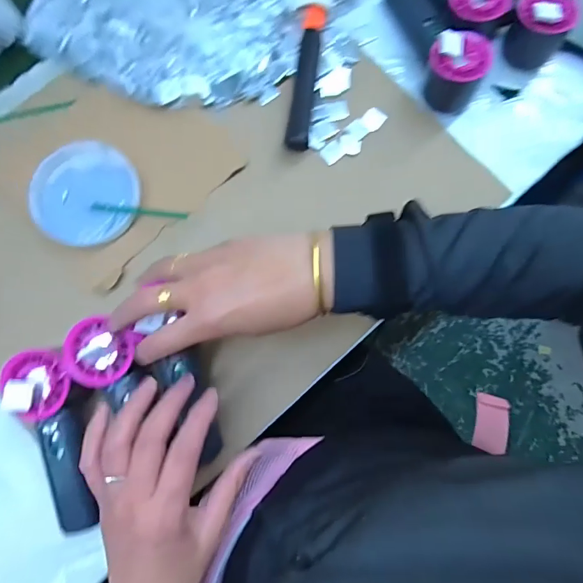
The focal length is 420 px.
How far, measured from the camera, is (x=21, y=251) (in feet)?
1.406

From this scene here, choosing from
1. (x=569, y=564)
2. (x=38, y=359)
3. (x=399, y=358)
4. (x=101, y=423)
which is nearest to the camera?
(x=569, y=564)

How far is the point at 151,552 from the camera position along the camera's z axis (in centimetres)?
28.7

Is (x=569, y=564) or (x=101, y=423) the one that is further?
(x=101, y=423)

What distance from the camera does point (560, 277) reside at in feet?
0.839

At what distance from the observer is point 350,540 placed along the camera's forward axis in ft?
0.770

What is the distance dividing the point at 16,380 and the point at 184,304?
16.9cm

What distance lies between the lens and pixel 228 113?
432 millimetres

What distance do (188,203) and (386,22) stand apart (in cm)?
29.5

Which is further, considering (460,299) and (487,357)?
(487,357)

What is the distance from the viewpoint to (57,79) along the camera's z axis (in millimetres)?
459

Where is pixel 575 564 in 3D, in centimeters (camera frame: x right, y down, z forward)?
(11.2, 10.8, 16.4)

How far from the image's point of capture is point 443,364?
3.685 ft

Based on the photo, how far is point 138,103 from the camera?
0.428m

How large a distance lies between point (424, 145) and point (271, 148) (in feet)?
0.527

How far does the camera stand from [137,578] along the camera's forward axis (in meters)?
0.294

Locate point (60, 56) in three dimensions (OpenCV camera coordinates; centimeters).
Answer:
(-23.8, -24.3, 42.7)

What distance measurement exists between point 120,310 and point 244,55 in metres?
0.285

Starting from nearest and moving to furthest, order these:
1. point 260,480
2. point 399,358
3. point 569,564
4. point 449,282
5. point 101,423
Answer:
point 569,564, point 449,282, point 101,423, point 260,480, point 399,358

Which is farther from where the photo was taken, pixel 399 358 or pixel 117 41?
pixel 399 358

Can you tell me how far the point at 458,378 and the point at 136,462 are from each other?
1.007 meters

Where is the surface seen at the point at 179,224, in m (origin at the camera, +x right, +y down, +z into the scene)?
(-0.112, -0.067, 0.415)

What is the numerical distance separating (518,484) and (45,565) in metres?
0.402
